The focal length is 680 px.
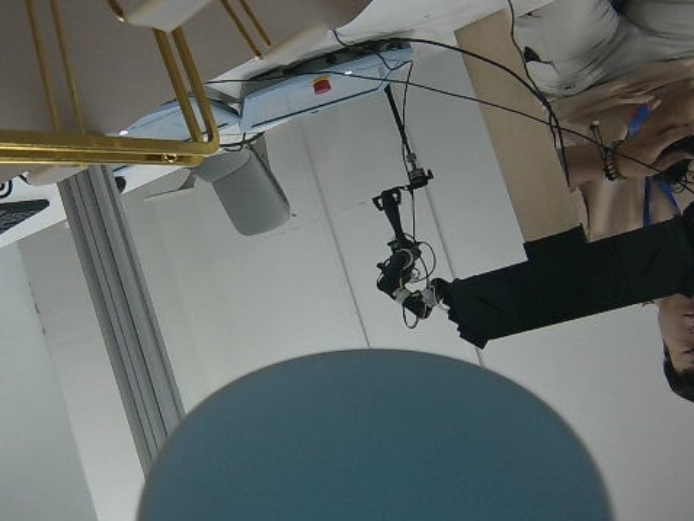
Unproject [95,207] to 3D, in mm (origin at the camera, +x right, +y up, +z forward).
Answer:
(-282, 60, 744)

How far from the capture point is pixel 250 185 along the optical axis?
2270 millimetres

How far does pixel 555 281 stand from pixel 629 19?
0.671 m

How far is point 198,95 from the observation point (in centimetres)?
29.5

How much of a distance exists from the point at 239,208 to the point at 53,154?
7.153ft

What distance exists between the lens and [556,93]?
1.519 metres

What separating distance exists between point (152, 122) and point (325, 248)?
1700mm

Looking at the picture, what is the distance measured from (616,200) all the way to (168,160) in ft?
4.902

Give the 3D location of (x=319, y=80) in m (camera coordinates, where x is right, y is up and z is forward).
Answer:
(-0.045, 0.290, 1.080)

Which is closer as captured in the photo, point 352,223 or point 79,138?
point 79,138

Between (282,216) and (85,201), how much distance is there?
1472mm

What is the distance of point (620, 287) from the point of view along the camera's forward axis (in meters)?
1.146

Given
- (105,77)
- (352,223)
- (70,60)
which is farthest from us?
(352,223)

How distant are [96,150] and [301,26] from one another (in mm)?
452

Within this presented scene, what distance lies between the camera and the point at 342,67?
1.085 meters

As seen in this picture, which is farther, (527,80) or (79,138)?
(527,80)

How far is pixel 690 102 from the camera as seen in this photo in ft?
4.825

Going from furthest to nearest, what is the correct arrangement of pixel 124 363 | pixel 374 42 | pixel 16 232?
pixel 16 232, pixel 374 42, pixel 124 363

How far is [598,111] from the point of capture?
1.516 m

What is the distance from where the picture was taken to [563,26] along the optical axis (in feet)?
4.383

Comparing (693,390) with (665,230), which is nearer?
(665,230)

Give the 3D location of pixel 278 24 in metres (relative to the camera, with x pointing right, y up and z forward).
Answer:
(-0.063, 0.218, 0.615)

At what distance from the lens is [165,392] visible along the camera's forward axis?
749mm
